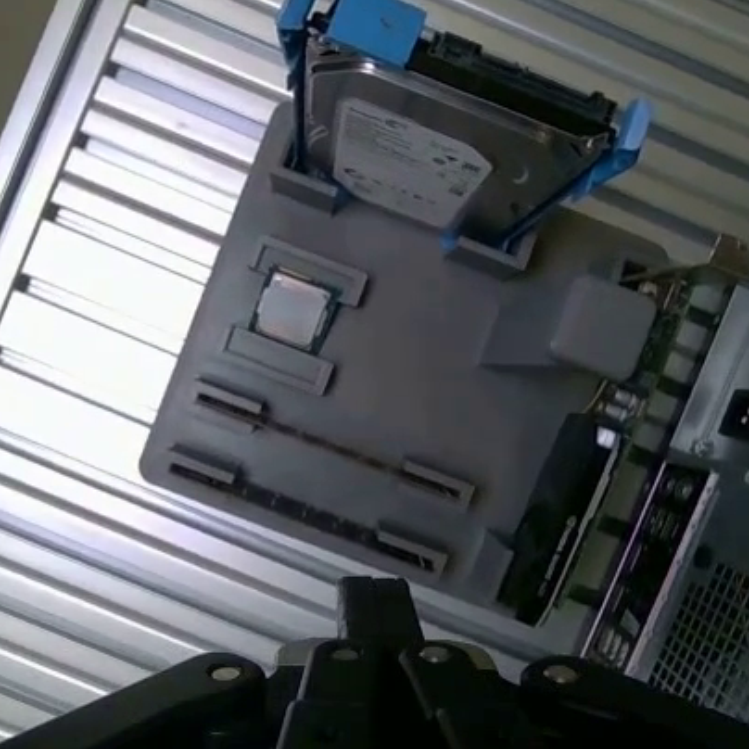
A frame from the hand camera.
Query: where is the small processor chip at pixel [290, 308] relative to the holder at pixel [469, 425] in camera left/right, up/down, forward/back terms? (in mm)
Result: left: 91 millimeters, up: 58 millimeters, back: 9 millimeters
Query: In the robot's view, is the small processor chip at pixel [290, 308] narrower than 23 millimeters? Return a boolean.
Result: false
